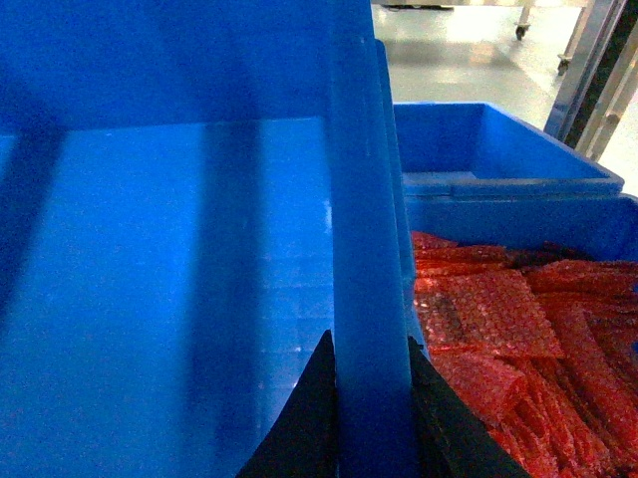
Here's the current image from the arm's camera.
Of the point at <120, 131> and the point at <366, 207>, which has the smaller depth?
point at <366, 207>

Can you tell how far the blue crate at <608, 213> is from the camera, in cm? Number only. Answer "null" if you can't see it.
52.3

